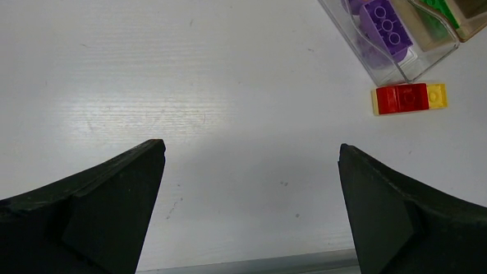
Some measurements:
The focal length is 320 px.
Turning the camera which way, left or right, would succeed in moving the yellow lego at [437, 93] toward the centre of the frame?
=> right
A graduated filter darkens the photo progressively toward its top edge. Which of the purple lego at [382, 25] or the yellow lego at [437, 93] gets darkened more?
=> the purple lego
Swinging the camera right or left: which one points it more away from the purple lego at [382, 25]?
=> left
